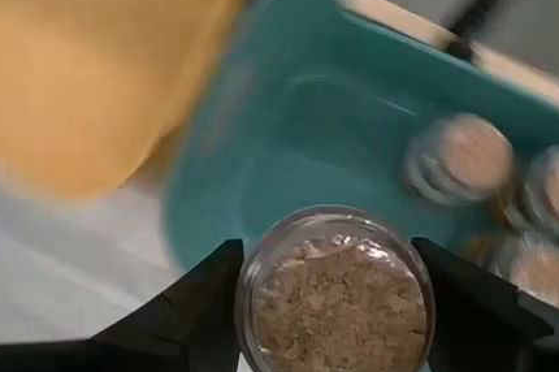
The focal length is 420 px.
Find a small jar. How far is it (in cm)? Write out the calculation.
Location: (458, 156)
Edges: (411, 185), (504, 139)
Apparent span = √((504 − 411)² + (185 − 139)²) = 104 px
Physical span ≈ 5.0 cm
Depth = focal length × physical span / apparent span = 420 × 5.0 / 104 = 20.2 cm
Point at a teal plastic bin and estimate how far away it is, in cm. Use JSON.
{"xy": [328, 87], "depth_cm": 25.6}
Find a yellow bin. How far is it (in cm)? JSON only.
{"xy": [44, 47], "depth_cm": 25.4}
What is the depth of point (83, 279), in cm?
24.6
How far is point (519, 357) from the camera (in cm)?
6.0
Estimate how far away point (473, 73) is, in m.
0.21
